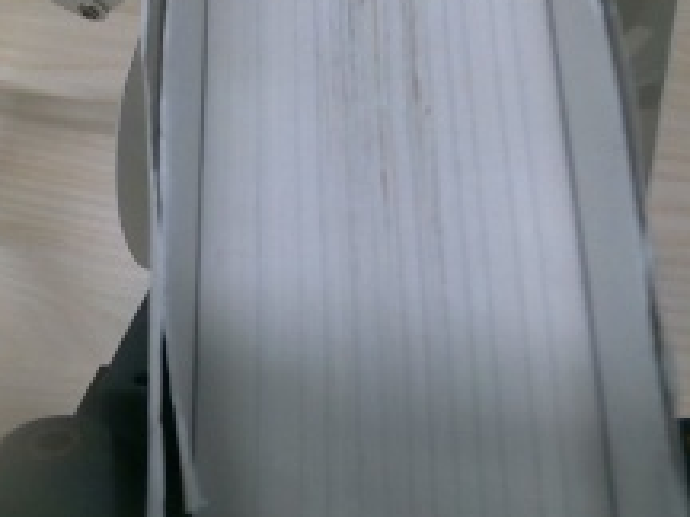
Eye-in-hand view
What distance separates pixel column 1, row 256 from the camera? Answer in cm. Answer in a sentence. Along the camera's viewing axis, pixel column 1, row 256 is 29.8cm out.
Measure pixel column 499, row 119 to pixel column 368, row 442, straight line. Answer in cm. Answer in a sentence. Pixel column 499, row 119 and pixel column 368, row 442 sit about 3.8cm from each other.
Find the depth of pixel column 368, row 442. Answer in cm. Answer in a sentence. From the viewpoint of this photo, pixel column 368, row 442 is 6.9cm away.
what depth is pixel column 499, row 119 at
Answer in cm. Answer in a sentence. Pixel column 499, row 119 is at a depth of 7.9cm.
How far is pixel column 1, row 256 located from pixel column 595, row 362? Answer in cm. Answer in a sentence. As the crow flies, pixel column 1, row 256 to pixel column 595, row 362 is 28.8cm.
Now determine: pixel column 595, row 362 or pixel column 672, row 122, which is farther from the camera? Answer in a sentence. Of pixel column 595, row 362 and pixel column 672, row 122, the one farther from the camera is pixel column 672, row 122.
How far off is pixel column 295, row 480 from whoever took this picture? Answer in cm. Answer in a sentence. The scene depth at pixel column 295, row 480 is 6.8cm.
